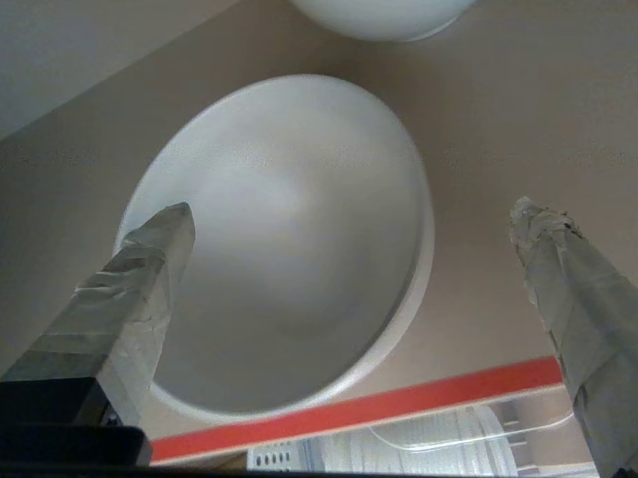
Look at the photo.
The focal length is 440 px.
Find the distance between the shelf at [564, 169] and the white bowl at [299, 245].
4.3 in
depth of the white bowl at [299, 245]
7.5 in
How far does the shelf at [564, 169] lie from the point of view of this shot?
6.6 in
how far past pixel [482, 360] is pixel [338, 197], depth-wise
1.1 in
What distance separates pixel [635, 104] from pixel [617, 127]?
0.4 in
